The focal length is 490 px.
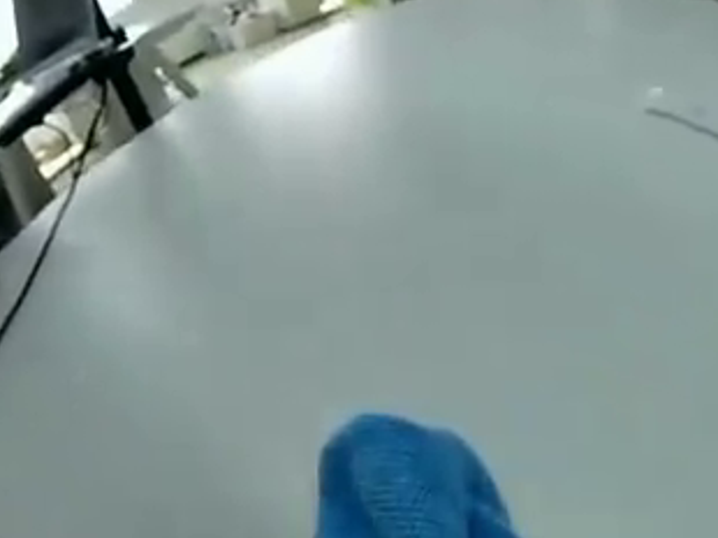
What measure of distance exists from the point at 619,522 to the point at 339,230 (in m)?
0.19

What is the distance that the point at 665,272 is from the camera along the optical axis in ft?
0.61

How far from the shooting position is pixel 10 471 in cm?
20.0

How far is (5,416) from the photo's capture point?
0.23 m

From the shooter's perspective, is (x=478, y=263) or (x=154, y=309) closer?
(x=478, y=263)

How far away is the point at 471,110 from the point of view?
331 mm

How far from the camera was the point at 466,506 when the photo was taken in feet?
0.34

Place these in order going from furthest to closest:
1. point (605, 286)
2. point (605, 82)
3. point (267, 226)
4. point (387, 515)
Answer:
point (605, 82), point (267, 226), point (605, 286), point (387, 515)

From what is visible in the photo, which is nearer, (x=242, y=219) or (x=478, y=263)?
(x=478, y=263)

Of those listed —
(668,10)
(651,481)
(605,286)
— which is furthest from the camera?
(668,10)

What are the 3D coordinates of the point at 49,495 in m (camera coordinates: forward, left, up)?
(0.181, 0.153, -0.095)

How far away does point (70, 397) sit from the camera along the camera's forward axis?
224 millimetres

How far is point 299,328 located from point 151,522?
0.10m

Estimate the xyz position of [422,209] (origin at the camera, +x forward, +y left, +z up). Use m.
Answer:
(0.253, -0.032, 0.031)

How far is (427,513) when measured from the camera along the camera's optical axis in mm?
100

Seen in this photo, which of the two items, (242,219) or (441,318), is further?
(242,219)

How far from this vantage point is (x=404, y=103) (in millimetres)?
362

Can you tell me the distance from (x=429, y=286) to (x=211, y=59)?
464.1cm

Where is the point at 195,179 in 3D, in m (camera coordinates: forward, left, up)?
(0.358, 0.124, 0.072)

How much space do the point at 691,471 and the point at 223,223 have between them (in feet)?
0.90

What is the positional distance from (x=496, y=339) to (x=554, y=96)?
23.5cm

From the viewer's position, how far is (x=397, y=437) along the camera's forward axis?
0.12 meters

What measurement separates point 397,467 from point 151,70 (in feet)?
6.49
